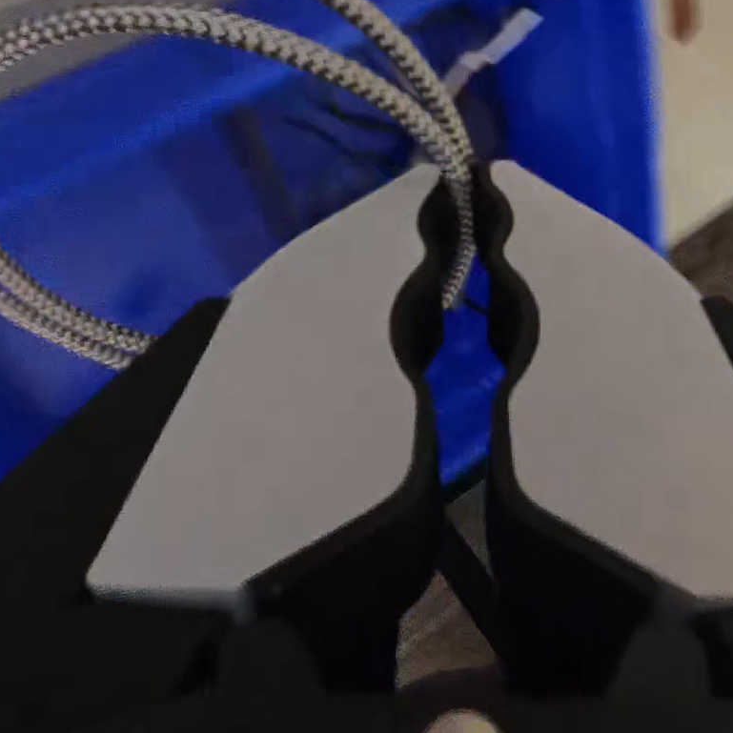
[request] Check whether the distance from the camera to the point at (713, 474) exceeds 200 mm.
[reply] nope
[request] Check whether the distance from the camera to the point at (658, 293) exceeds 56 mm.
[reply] yep
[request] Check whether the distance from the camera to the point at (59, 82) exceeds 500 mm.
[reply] nope
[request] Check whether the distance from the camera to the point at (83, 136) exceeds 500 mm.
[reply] nope
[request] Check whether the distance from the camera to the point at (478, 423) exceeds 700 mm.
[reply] nope
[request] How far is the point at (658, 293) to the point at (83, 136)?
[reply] About 6.9 in, straight-line.
